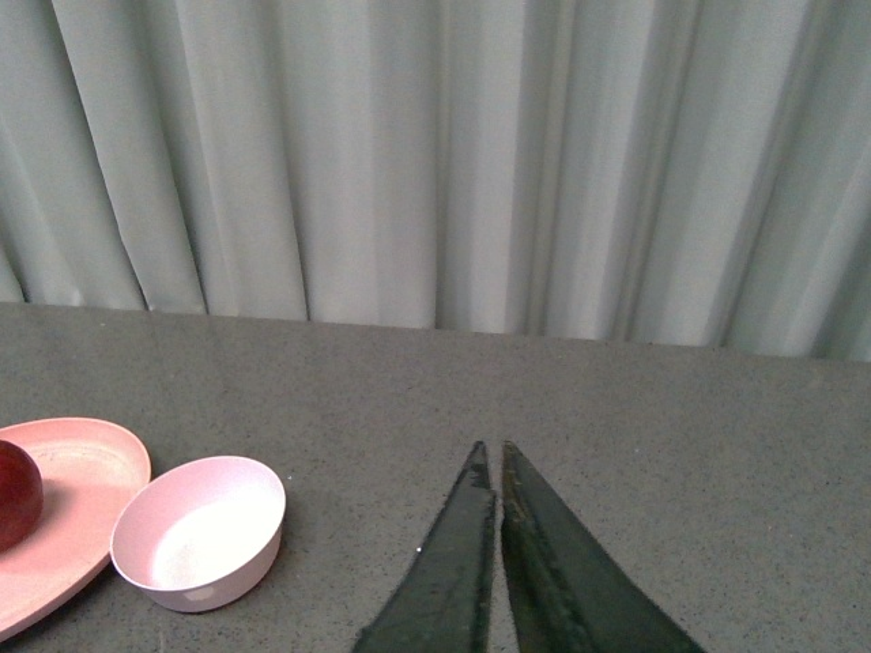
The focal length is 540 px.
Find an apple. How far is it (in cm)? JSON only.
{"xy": [19, 472], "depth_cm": 42.0}
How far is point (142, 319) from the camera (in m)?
0.75
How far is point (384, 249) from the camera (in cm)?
67.2
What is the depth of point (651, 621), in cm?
6.1
